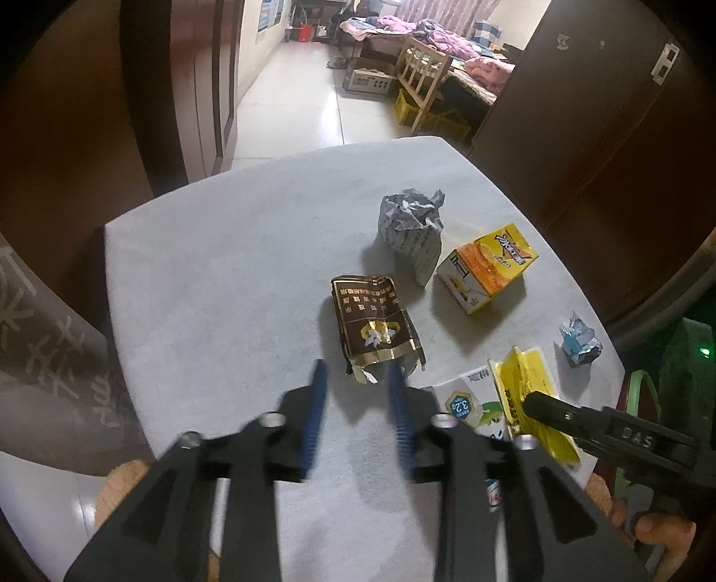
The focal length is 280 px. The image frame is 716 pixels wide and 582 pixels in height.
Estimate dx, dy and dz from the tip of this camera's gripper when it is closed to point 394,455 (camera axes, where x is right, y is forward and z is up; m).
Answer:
(0.025, 0.048, -0.077)

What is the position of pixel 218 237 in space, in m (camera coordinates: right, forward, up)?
(-0.130, 0.224, 0.059)

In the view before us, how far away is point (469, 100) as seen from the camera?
102.5 cm

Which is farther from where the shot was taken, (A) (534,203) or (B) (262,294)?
(A) (534,203)

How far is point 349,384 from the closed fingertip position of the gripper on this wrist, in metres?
0.071

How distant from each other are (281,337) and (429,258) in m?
0.142

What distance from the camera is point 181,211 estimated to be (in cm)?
22.5

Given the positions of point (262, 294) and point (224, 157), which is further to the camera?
point (224, 157)

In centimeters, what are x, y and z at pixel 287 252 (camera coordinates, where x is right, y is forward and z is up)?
(-6.5, 23.4, 4.3)

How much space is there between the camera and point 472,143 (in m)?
0.930

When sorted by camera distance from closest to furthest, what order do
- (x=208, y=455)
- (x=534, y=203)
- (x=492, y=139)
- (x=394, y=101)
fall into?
(x=208, y=455) → (x=534, y=203) → (x=492, y=139) → (x=394, y=101)

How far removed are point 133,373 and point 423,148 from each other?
1.545 feet

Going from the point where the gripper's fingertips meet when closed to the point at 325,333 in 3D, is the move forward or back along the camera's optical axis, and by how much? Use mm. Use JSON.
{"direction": "forward", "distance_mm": 79}

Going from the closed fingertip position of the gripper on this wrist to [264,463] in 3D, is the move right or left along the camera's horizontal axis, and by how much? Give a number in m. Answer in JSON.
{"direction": "left", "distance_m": 0.024}

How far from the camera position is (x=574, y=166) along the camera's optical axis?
49.2 centimetres

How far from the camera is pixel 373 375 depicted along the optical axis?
0.186 m

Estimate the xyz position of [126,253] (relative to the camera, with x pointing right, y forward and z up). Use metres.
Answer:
(-0.223, 0.189, 0.046)

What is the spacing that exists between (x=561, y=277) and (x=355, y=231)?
12.55 inches

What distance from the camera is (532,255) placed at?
0.900 ft

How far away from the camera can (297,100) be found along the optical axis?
1304 millimetres

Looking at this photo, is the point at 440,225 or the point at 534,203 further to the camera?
the point at 534,203

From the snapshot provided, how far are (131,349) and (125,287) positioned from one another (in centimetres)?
6.0

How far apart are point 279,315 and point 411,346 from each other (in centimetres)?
10.2

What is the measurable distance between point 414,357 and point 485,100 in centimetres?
145.3

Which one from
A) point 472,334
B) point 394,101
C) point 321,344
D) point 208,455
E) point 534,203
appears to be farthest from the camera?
point 394,101

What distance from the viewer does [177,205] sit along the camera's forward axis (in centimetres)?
22.7

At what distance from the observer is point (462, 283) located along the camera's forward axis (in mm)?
242
